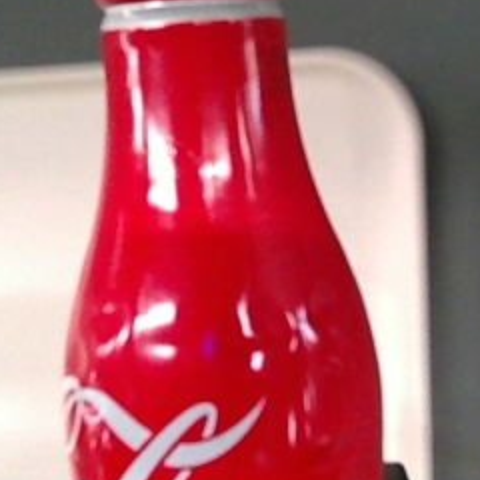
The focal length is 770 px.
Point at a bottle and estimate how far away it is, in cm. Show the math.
Pixel: (225, 405)
Edge pixels: (81, 284), (355, 284)
Span in pixels = 355 - 81 = 274 px
Actual span ≈ 3.7 cm
Distance from the camera = focal length * actual span / span in pixels = 770 * 3.7 / 274 = 10.4 cm
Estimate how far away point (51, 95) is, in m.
0.298
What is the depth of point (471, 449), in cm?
27.9
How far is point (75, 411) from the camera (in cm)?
10.4
